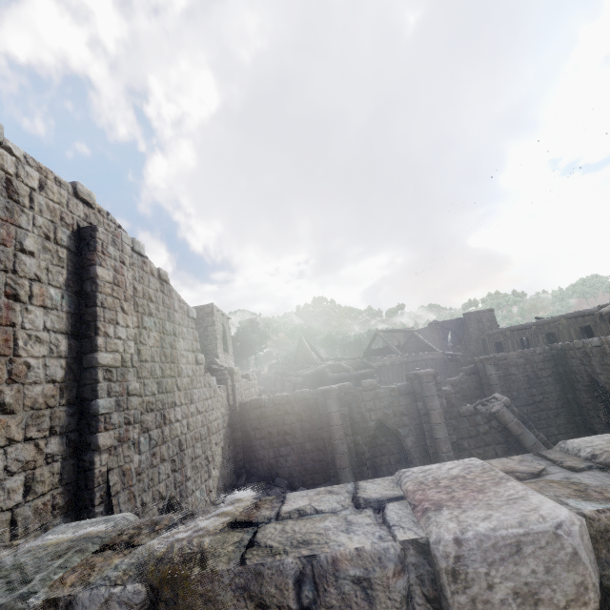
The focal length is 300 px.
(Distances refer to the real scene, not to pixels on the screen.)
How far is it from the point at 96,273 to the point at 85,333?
1365 mm

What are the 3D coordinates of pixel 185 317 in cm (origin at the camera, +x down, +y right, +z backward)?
(51, -470, -1198)

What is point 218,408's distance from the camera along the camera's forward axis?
44.6ft

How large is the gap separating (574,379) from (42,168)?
2562cm

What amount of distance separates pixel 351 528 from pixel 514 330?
30563 millimetres

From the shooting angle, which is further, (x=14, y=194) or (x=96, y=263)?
(x=96, y=263)

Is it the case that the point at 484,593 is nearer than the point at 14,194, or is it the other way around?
the point at 484,593

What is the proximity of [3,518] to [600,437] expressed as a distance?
7.36 meters

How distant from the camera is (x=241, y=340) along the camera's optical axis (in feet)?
230

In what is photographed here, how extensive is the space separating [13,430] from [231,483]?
34.3 ft

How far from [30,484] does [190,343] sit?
278 inches

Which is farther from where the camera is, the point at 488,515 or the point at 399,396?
the point at 399,396

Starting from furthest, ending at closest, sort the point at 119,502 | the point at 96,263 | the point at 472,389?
the point at 472,389, the point at 96,263, the point at 119,502

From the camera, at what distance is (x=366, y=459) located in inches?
564

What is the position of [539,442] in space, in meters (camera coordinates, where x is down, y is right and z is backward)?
(6.15, 10.48, -13.61)

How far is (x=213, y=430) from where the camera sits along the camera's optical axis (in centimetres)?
1271

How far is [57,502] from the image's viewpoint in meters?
5.47

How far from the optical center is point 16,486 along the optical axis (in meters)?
4.86

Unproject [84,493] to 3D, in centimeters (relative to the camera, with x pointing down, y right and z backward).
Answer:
(362, -424, -586)

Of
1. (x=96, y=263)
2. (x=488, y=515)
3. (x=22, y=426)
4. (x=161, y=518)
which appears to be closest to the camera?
(x=488, y=515)

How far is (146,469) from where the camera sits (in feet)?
26.2

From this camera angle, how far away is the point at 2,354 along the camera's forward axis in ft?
16.3

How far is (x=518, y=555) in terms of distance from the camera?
3.75ft
